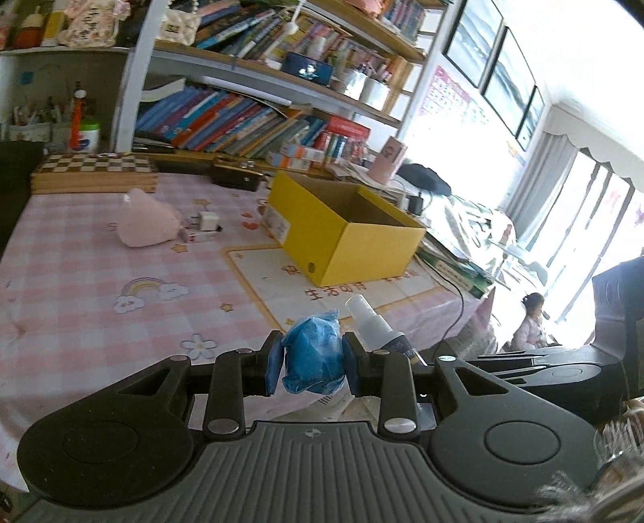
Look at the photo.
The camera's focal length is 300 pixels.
Give the depth of the pink plush toy located at (147, 221) relative to the camera. Tell me briefly. The pink plush toy located at (147, 221) sits about 37.9 cm away.
how far away is the white charger plug located at (207, 221) from the camera in this shot
Tell me briefly. Maybe 46.6 cm.
whether the crumpled blue plastic packet located at (314, 358) is farther from the viewer than the open yellow cardboard box located at (346, 229) No.
How far do you reckon the pink plush toy located at (147, 221) is from the open yellow cardboard box located at (346, 229)? Tell me briefly. Around 28.7 cm, point to point.
